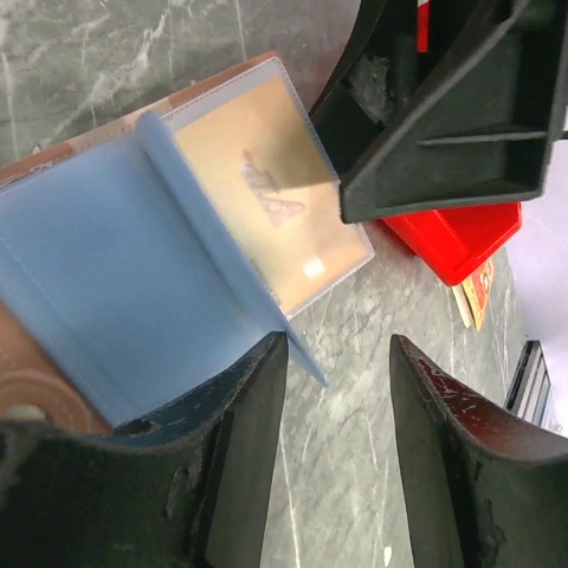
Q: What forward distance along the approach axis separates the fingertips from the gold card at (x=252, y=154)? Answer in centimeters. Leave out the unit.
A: 7.6
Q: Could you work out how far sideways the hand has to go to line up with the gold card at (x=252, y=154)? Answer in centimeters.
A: left by 3.8
